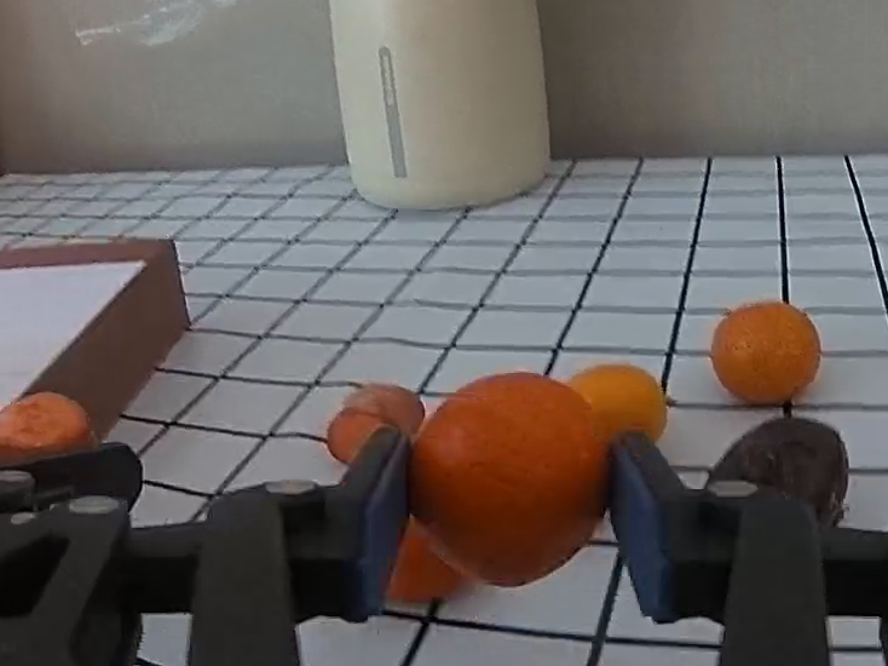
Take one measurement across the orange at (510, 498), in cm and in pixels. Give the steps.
True span ≈ 3.3 cm
Edge pixels: (510, 374), (510, 585)
Apparent span = 585 - 374 = 211 px
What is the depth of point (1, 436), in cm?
19.1
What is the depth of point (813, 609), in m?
0.070
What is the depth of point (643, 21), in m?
0.619
